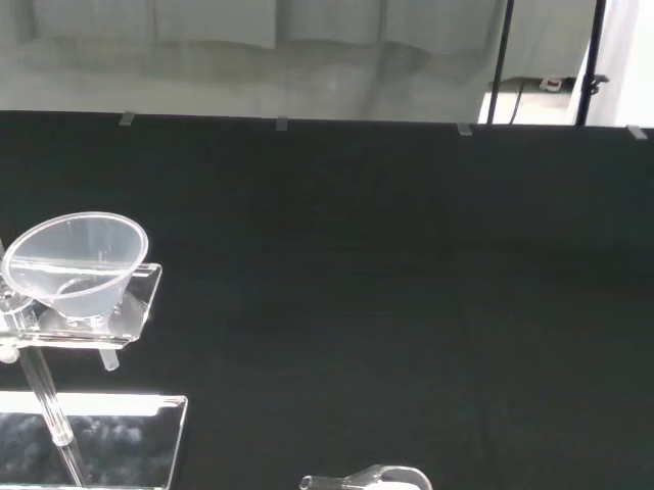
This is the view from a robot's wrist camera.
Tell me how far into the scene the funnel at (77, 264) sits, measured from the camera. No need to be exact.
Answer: 0.45 m from the camera.
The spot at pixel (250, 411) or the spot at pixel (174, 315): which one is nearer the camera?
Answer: That's the spot at pixel (250, 411).
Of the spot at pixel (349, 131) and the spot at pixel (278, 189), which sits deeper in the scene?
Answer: The more distant is the spot at pixel (349, 131).
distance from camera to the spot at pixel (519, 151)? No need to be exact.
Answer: It's 0.98 m away.
